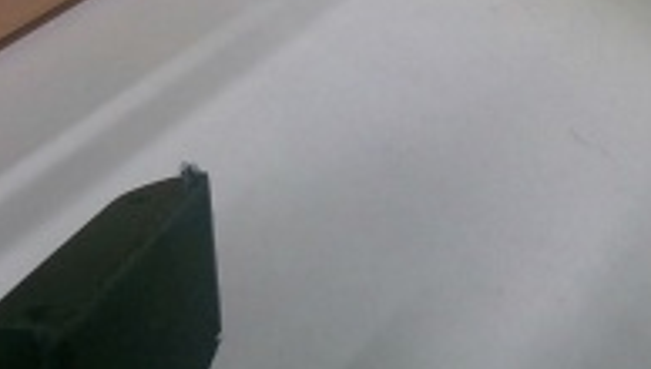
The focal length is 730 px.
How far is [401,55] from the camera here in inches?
6.86

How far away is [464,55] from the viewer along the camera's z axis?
17.3 centimetres

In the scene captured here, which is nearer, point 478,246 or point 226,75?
point 478,246

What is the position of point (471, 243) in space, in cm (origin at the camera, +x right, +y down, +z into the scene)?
(3.0, 1.2, 14.6)

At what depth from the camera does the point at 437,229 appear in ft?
0.488

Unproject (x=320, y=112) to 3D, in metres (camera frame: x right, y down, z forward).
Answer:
(-0.001, -0.016, 0.166)

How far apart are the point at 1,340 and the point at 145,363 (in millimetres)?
17

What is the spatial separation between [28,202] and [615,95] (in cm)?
13.1

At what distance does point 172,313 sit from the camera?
0.086m

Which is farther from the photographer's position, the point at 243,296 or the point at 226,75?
the point at 226,75

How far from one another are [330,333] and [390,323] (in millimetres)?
11

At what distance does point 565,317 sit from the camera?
0.137 meters

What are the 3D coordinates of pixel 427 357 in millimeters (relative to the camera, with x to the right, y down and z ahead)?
(19, 32, 135)

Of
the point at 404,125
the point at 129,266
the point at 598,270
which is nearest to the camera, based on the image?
the point at 129,266

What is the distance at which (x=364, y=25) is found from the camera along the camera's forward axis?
18.0cm

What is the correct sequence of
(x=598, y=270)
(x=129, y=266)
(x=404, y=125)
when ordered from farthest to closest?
(x=404, y=125), (x=598, y=270), (x=129, y=266)

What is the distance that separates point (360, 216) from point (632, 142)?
0.211 feet

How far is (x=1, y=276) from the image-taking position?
0.149 meters

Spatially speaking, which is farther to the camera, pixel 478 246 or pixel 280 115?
pixel 280 115

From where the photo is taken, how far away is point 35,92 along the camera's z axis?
0.173m

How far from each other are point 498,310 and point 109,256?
84mm

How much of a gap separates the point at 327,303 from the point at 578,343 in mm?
49

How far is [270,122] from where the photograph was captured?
0.165m
